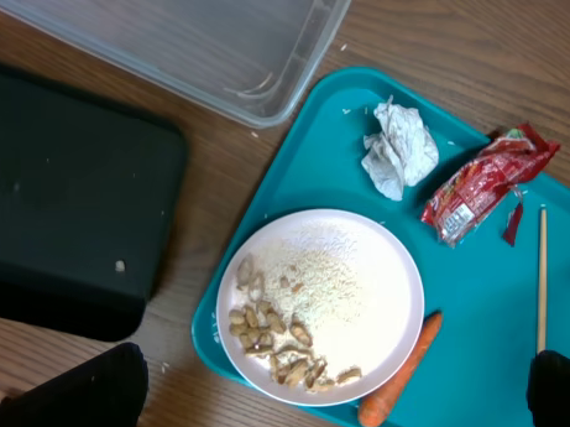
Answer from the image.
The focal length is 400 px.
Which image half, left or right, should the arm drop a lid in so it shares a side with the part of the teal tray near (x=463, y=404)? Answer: right
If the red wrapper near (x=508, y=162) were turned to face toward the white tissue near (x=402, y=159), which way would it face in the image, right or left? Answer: left
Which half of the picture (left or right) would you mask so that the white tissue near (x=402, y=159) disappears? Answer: right
